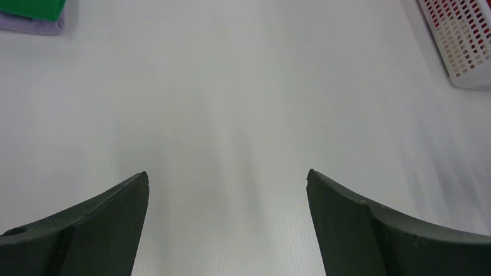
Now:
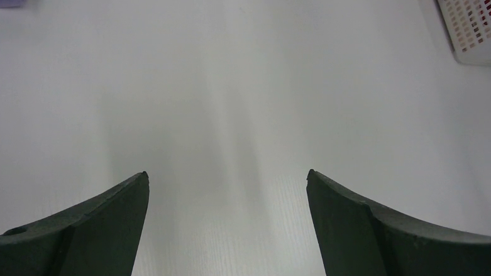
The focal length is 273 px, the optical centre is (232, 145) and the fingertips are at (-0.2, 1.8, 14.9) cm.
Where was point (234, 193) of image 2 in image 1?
[235, 199]
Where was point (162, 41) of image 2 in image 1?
[175, 61]
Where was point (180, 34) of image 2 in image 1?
[191, 55]
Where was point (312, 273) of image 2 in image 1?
out of view
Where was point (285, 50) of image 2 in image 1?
[287, 70]
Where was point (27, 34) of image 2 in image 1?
[62, 57]
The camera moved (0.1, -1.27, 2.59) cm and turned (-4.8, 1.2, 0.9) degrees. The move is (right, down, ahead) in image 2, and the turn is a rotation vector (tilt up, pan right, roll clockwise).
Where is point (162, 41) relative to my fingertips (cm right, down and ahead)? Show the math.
Same point in image 1: (175, 61)
Lens distortion: small
With the camera's turn undone = (175, 61) rotated by (4.8, -1.2, -0.9) degrees = (166, 36)
Shift in y = 36 − 41 = -5 px, too small to triangulate
Depth ≈ 30.3 cm
Right of the camera ≈ -7.8 cm
Down from the camera ≈ -11.7 cm
Offset = (right, down, depth) − fingertips = (-7.8, -11.7, 30.3) − (-0.2, 1.8, 14.9) = (-7.6, -13.5, 15.4) cm
Between the fingers? no
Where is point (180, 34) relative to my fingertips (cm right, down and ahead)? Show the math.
Same point in image 1: (191, 55)
Lens distortion: small
With the camera's turn undone = (191, 55) rotated by (4.8, -1.2, -0.9) degrees = (182, 29)
Shift in y = 29 − 34 = -5 px, too small to triangulate
Depth ≈ 31.2 cm
Right of the camera = (x − centre x) × depth ÷ focal length = (180 − 232) × 31.2 ÷ 273 = -5.9 cm
Down from the camera = (y − centre y) × depth ÷ focal length = (34 − 145) × 31.2 ÷ 273 = -12.7 cm
Offset = (right, down, depth) − fingertips = (-5.9, -12.7, 31.2) − (-0.2, 1.8, 14.9) = (-5.7, -14.5, 16.3) cm
Between the fingers? no
